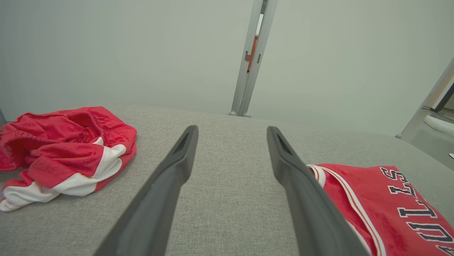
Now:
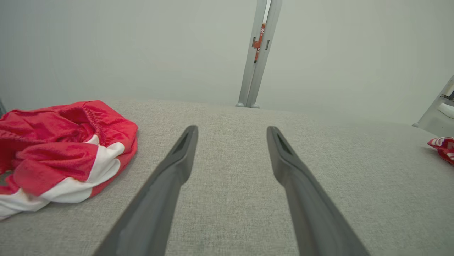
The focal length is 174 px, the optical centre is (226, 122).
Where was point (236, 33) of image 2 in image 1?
[230, 47]
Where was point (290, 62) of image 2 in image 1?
[280, 75]
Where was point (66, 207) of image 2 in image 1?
[73, 199]
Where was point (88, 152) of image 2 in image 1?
[95, 151]
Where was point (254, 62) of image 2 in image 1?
[247, 71]
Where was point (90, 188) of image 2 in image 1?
[95, 183]
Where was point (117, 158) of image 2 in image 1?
[119, 157]
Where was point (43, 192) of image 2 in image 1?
[55, 185]
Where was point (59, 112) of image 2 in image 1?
[68, 116]
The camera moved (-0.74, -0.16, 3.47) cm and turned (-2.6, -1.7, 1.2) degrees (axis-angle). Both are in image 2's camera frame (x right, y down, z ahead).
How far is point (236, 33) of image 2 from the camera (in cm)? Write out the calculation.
Match in image 1: (230, 47)
Lens distortion: small
Corrected for the turn = (230, 47) rotated by (2.6, 1.7, -1.2) degrees = (234, 37)
Shift in y = 37 - 33 = 4 px, too small to triangulate
Depth by eye ≈ 60.5 cm
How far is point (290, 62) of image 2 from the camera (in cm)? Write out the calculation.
Match in image 1: (280, 75)
Lens distortion: small
Corrected for the turn = (280, 75) rotated by (2.6, 1.7, -1.2) degrees = (285, 65)
Shift in x = 285 - 290 = -5 px, too small to triangulate
Depth by eye ≈ 67.6 cm
